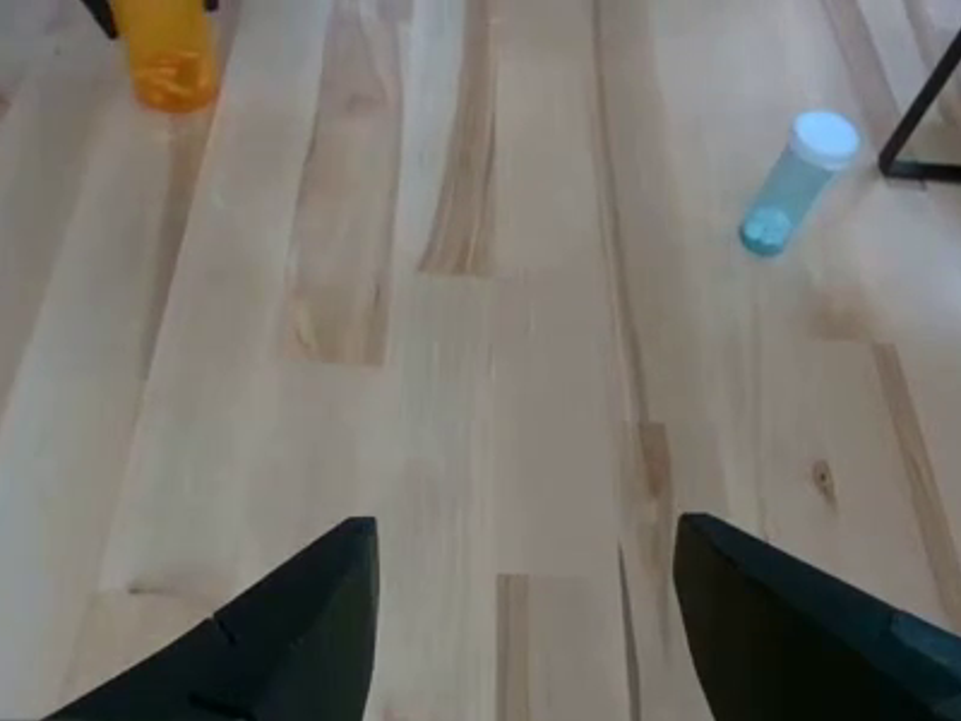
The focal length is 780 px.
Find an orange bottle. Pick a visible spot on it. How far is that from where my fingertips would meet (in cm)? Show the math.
Where the fingertips would meet: at (546, 563), depth ≈ 10.9 cm
Orange bottle: at (169, 66), depth ≈ 34.8 cm
Ahead = object depth − fingertip depth = 34.8 − 10.9 = 23.9 cm
Right of the fingertips ≈ -14.5 cm
Down from the fingertips ≈ -18.1 cm
Straight-line distance = √(ahead² + right² + down²) = √(23.9² + (-14.5)² + (-18.1)²) = 33.3 cm
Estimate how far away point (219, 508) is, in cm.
26.9
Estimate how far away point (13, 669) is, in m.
0.24
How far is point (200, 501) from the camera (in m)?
0.27
